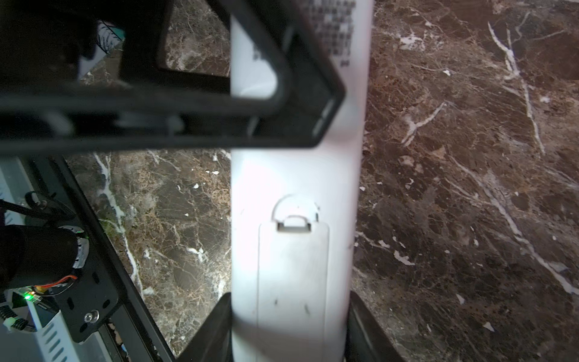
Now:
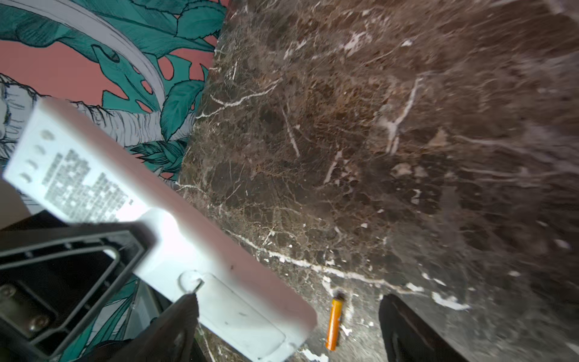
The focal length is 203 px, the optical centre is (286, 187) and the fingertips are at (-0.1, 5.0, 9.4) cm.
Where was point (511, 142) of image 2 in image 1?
[477, 176]
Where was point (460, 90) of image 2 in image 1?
[464, 128]
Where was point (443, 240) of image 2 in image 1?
[415, 219]
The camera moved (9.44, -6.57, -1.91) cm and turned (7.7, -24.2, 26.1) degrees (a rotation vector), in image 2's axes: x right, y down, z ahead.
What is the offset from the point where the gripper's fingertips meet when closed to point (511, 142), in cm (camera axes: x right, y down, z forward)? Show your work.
Match in image 1: (477, 176)
Lens distortion: small
Corrected for the turn = (477, 176) rotated by (-7.7, 24.2, -26.1) degrees = (699, 31)
Shift in x = 699 - 511 = 188 px
Pixels from centre = 699 - 286 = 413 px
Depth = (focal length * move right - pixels from centre * move ahead) / shift = (203 * 9.44 - 413 * (-1.91)) / 188 = (1916.32 - (-788.83)) / 188 = 2705.15 / 188 = 14.4 cm
Right of the camera ~ 16.0 cm
Down from the camera ~ -3.0 cm
From the fingertips = (right, down, depth) - fingertips = (16.0, -3.0, 14.4) - (-0.1, 5.0, 9.4) = (16.1, -8.0, 5.0) cm
If I closed now, would that point be between the fingertips? no
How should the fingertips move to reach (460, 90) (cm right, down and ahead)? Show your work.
Match in image 1: (464, 128)
Lens distortion: small
Corrected for the turn = (464, 128) rotated by (-7.7, 24.2, -26.1) degrees = (606, -8)
Shift in x = 606 - 460 = 146 px
Pixels from centre = 606 - 286 = 320 px
Depth = (focal length * move right - pixels from centre * move ahead) / shift = (203 * 9.44 - 320 * (-1.91)) / 146 = (1916.32 - (-611.2)) / 146 = 2527.52 / 146 = 17.3 cm
Right of the camera ~ 14.8 cm
Down from the camera ~ -7.8 cm
From the fingertips = (right, down, depth) - fingertips = (14.8, -7.8, 17.3) - (-0.1, 5.0, 9.4) = (14.9, -12.8, 7.9) cm
If I closed now, would that point be between the fingertips? no
